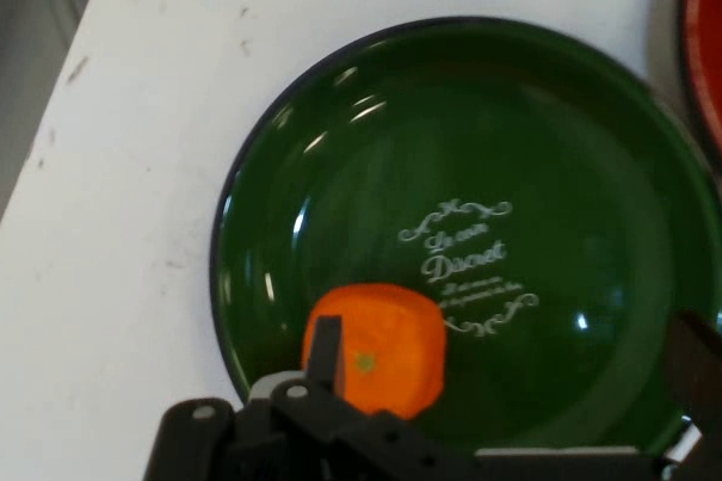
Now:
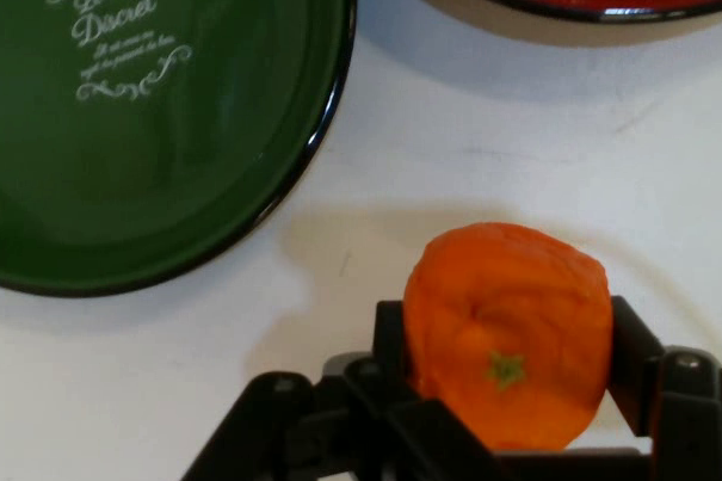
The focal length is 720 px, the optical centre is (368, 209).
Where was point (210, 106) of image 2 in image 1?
[556, 354]
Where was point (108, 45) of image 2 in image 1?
[456, 285]
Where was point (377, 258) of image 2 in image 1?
out of view
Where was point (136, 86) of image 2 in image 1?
[482, 325]
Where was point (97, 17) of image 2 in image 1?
[447, 258]
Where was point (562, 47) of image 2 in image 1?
out of view
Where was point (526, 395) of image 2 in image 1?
out of view
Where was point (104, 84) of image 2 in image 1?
[450, 320]
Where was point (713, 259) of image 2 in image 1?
out of view
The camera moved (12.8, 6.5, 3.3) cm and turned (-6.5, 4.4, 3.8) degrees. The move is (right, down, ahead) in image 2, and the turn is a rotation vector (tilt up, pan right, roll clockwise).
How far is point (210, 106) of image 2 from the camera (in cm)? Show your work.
In image 1: (556, 354)
Lens distortion: small
Without the rotation = (556, 354) rotated by (6.5, -4.4, -3.8) degrees = (502, 258)
Parallax in x = 502 − 210 = 292 px
Pixels from centre = 502 − 368 = 134 px
Depth = (focal length × move right − pixels from centre × move ahead) ÷ parallax = (720 × 12.8 − 134 × 3.3) ÷ 292 = (9216 − 442.2) ÷ 292 = 8773.8 ÷ 292 = 30.0 cm
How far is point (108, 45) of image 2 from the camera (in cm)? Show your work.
In image 1: (456, 285)
Lens distortion: small
Without the rotation = (456, 285) rotated by (6.5, -4.4, -3.8) degrees = (402, 199)
Parallax in x = 402 − 108 = 294 px
Pixels from centre = 402 − 368 = 34 px
Depth = (focal length × move right − pixels from centre × move ahead) ÷ parallax = (720 × 12.8 − 34 × 3.3) ÷ 294 = (9216 − 112.2) ÷ 294 = 9103.8 ÷ 294 = 31.0 cm
